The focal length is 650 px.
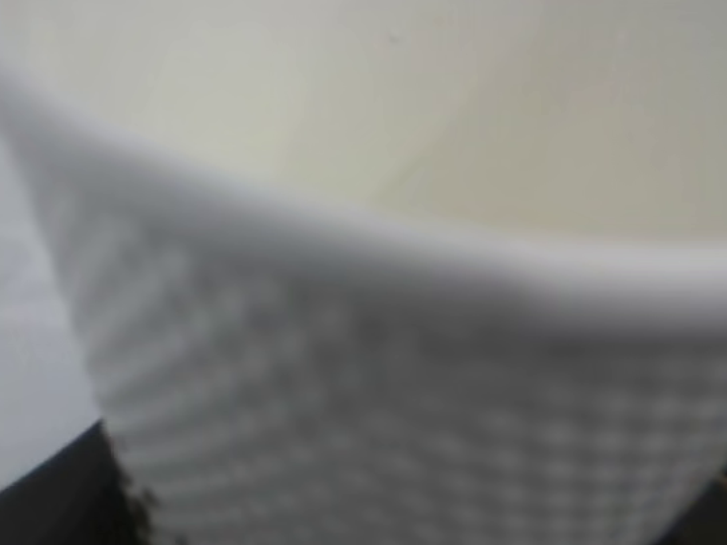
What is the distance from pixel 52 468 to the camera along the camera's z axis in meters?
0.085

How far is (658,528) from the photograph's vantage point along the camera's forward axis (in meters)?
0.073

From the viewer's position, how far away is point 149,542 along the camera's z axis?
0.092 meters

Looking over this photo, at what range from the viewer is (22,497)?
78mm

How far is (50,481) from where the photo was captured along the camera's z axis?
82mm

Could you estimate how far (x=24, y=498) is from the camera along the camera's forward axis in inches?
3.05

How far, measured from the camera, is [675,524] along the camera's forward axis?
0.239 ft

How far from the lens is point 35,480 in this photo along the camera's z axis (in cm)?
8.2
